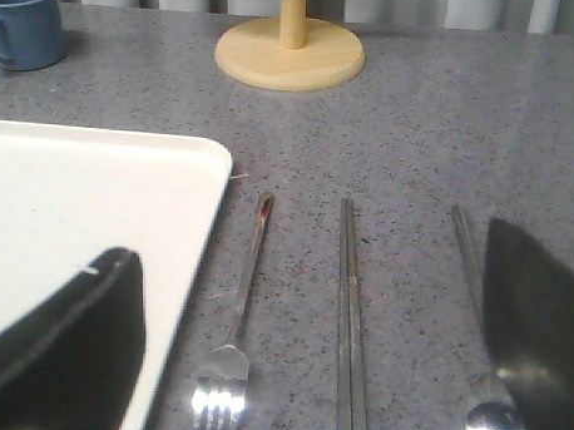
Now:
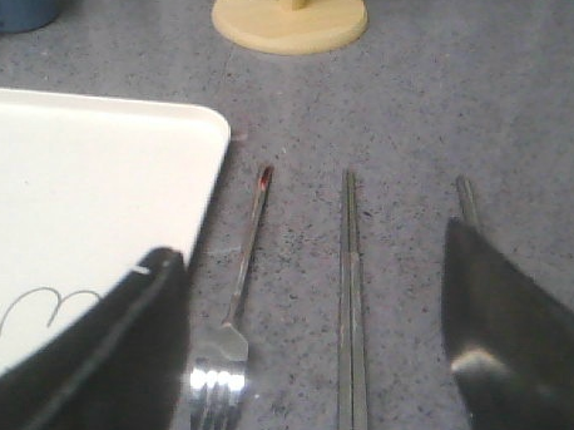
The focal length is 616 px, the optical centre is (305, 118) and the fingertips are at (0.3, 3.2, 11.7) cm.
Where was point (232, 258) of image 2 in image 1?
[233, 283]
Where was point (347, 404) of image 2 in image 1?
[347, 420]
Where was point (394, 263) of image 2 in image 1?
[391, 288]
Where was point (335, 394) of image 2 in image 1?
[334, 412]
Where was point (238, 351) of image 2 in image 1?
[239, 370]
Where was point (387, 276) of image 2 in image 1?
[385, 300]
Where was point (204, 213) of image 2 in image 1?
[207, 240]
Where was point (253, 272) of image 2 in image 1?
[254, 295]
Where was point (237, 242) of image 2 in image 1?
[238, 267]
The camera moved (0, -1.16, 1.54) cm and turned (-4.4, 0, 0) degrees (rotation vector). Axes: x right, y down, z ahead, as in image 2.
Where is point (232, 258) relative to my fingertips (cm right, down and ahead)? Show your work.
Same point in image 1: (233, 283)
Lens distortion: small
Without the rotation = (233, 283) rotated by (4.4, 0, 0) degrees = (234, 233)
Parallax in y = 233 − 258 = -25 px
Pixels from centre = 233 − 118 = 115 px
Depth = (focal length × move down − pixels from centre × move ahead) / parallax = (616 × (-1.16) − 115 × 1.54) / (-25) = (-714.56 − 177.1) / (-25) = -891.66 / (-25) = 35.7 cm
Right of the camera = (x − centre x) × depth / focal length = (232 − 305) × 35.7 / 616 = -4.2 cm
Down from the camera = (y − centre y) × depth / focal length = (258 − 118) × 35.7 / 616 = 8.1 cm
Offset = (right, down, depth) − fingertips = (-4.2, 8.1, 35.7) − (0.3, 3.2, 11.7) = (-4.5, 4.9, 24.0) cm
Would the fingertips close on that exact spot? no
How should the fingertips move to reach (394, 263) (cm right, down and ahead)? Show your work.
Same point in image 1: (391, 288)
Lens distortion: small
Without the rotation = (391, 288) rotated by (4.4, 0, 0) degrees = (389, 238)
Parallax in y = 238 − 263 = -25 px
Pixels from centre = 238 − 118 = 120 px
Depth = (focal length × move down − pixels from centre × move ahead) / parallax = (616 × (-1.16) − 120 × 1.54) / (-25) = (-714.56 − 184.8) / (-25) = -899.36 / (-25) = 36.0 cm
Right of the camera = (x − centre x) × depth / focal length = (394 − 305) × 36.0 / 616 = 5.2 cm
Down from the camera = (y − centre y) × depth / focal length = (263 − 118) × 36.0 / 616 = 8.5 cm
Offset = (right, down, depth) − fingertips = (5.2, 8.5, 36.0) − (0.3, 3.2, 11.7) = (4.9, 5.3, 24.3) cm
Would the fingertips close on that exact spot? no
